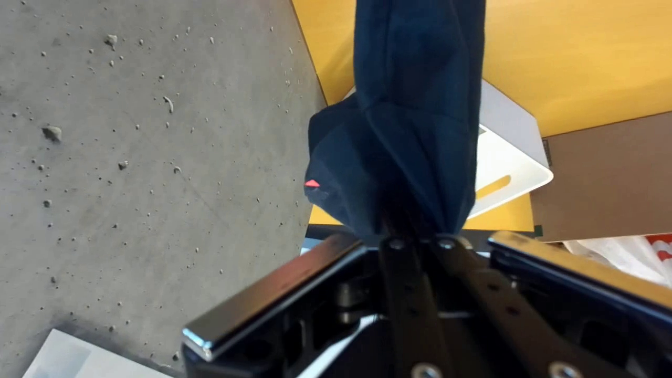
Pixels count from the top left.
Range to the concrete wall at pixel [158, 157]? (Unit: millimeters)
413 millimeters.
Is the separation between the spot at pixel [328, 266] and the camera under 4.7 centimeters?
No.
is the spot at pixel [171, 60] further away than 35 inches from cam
No.
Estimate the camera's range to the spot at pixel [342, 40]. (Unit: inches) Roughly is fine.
30 inches.
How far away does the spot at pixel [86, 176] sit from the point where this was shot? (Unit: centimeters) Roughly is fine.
34 centimeters.
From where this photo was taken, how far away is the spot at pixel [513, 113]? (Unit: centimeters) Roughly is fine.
76 centimeters.
